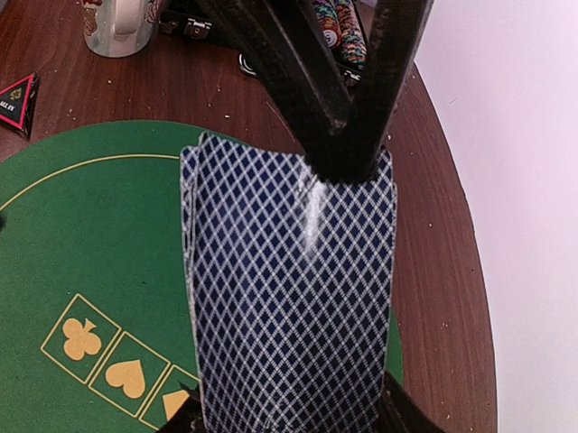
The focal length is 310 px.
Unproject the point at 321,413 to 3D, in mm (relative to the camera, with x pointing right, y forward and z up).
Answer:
(8, 71, -54)

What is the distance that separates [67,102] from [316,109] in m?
0.265

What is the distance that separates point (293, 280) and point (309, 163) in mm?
32

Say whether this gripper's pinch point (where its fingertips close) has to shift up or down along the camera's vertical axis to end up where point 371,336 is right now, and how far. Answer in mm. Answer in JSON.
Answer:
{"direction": "up", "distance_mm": 22}

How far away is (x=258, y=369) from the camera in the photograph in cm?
6.9

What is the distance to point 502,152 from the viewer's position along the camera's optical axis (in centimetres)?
42.6

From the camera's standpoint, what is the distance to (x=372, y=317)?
7.6cm

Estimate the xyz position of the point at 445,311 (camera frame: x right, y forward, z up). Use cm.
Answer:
(21.0, 37.2, -13.5)

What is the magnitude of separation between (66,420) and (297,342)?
220mm

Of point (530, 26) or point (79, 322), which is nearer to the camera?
point (79, 322)

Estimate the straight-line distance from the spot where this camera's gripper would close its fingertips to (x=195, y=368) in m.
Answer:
0.156

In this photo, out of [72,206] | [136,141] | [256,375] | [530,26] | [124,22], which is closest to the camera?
[256,375]

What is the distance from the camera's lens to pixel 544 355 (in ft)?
1.122

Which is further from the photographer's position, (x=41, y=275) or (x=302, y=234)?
(x=41, y=275)

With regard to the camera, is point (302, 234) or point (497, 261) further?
point (497, 261)

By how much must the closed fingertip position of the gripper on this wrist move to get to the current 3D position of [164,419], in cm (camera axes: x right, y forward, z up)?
(-10.0, 9.2, -10.3)

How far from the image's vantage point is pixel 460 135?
49.5cm

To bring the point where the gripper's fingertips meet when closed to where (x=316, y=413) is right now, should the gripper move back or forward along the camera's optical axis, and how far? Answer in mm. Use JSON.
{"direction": "back", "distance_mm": 21}

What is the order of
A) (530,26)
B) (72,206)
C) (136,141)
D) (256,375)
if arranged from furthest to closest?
(530,26)
(136,141)
(72,206)
(256,375)

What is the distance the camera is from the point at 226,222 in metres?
0.073

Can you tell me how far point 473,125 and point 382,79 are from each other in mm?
519

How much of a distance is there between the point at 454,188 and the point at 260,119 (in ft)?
1.153

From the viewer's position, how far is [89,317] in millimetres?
183

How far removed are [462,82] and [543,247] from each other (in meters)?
0.328

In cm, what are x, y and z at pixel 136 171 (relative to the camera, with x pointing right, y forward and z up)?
(-13.1, 23.2, 3.5)

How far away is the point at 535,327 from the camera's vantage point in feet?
1.193

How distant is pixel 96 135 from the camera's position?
221mm
